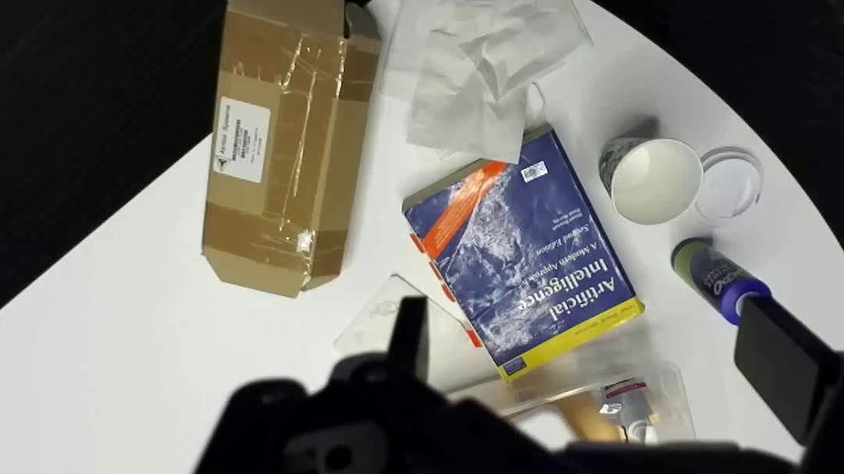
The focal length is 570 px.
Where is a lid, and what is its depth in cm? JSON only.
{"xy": [731, 179], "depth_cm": 66.0}
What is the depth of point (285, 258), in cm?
60.3
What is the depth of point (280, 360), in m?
0.711
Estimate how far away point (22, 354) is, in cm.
68.7
